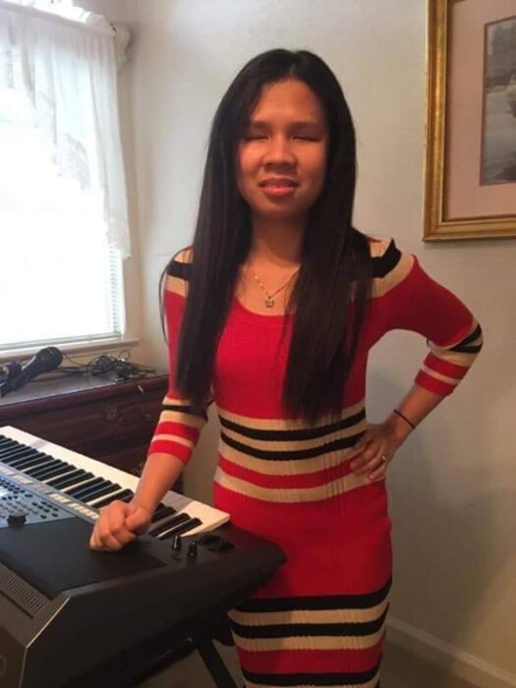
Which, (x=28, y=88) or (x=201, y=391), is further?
(x=28, y=88)

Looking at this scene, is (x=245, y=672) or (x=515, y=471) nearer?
(x=245, y=672)

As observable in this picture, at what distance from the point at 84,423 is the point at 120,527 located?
1134mm

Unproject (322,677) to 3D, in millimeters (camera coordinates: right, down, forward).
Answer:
(103, 528, 938)

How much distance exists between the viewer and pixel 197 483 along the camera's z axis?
96.3 inches

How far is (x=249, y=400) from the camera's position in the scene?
0.94m

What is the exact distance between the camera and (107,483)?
1.17 metres

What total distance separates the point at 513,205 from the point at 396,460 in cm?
79

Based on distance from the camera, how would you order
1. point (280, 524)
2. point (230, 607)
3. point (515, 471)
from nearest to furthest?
point (230, 607), point (280, 524), point (515, 471)

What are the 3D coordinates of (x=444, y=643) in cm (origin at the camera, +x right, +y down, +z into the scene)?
(55, 88, 174)

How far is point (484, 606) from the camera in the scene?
164cm

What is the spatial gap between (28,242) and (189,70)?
87cm

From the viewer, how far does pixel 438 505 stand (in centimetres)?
170

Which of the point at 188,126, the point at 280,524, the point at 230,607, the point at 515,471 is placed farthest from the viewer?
the point at 188,126

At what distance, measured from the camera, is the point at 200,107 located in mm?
2160

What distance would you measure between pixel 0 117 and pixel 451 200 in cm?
156

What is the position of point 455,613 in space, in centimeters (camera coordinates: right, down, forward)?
(57, 78, 171)

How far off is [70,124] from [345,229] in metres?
1.57

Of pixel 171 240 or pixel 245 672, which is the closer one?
pixel 245 672

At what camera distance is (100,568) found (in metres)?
0.76

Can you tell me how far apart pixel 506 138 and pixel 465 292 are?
0.38 metres

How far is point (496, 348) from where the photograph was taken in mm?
1512

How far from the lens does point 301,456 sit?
0.93 metres
